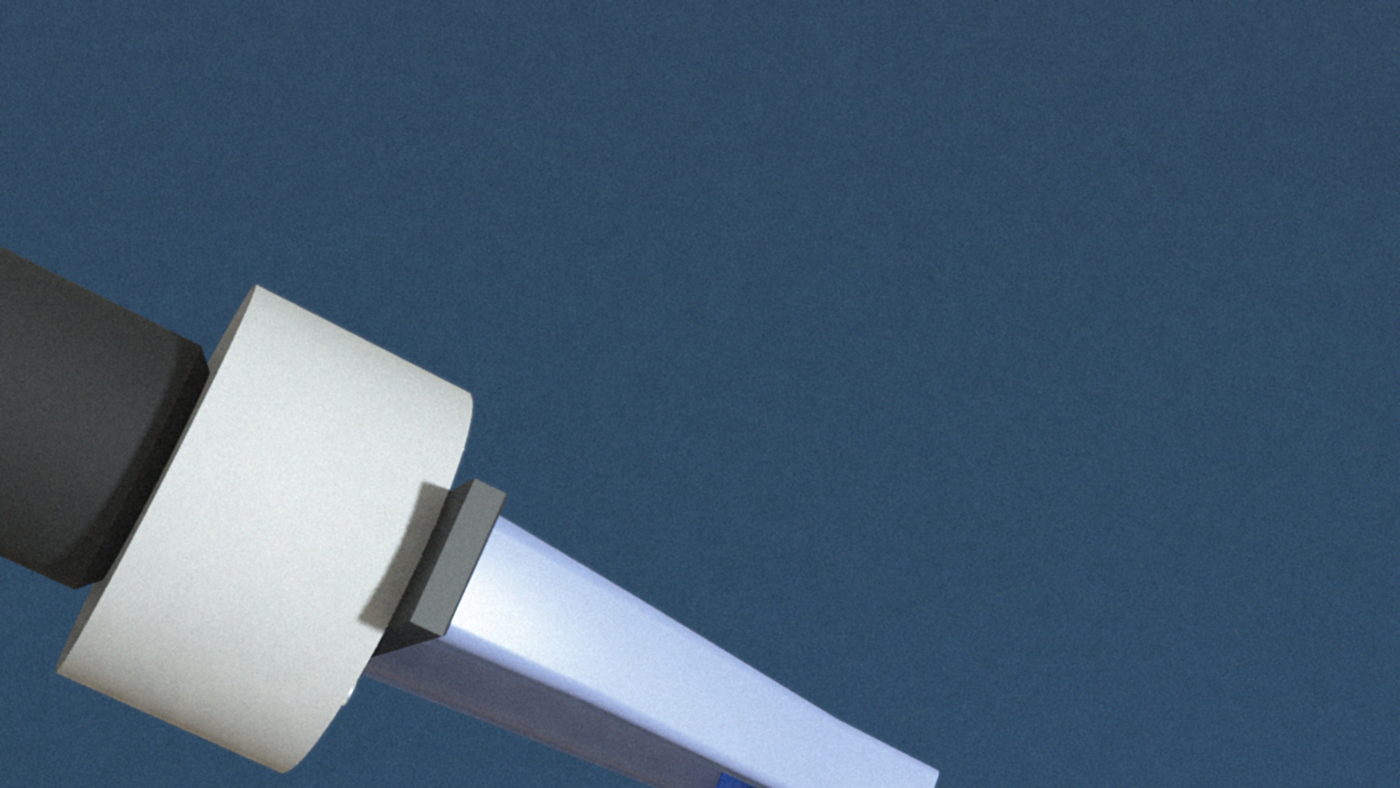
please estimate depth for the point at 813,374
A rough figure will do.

around 268 centimetres

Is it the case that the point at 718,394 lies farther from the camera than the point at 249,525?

yes

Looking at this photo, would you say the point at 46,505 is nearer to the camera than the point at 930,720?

yes

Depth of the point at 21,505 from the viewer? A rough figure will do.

around 30 centimetres

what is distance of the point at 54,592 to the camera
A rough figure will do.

around 221 centimetres

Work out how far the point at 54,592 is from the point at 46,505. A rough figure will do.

around 201 centimetres

